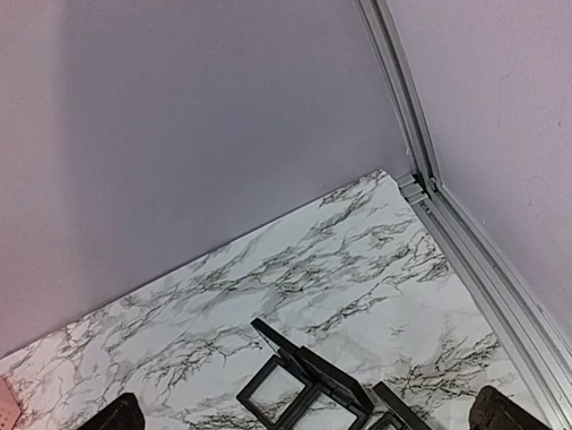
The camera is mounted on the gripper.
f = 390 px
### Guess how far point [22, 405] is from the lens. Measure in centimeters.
57.3cm

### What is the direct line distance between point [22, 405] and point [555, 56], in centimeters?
92.0cm

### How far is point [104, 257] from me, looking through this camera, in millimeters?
618mm

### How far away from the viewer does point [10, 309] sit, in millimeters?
657mm

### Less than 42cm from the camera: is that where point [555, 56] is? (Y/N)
Y

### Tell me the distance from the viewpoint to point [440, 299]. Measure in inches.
15.4in

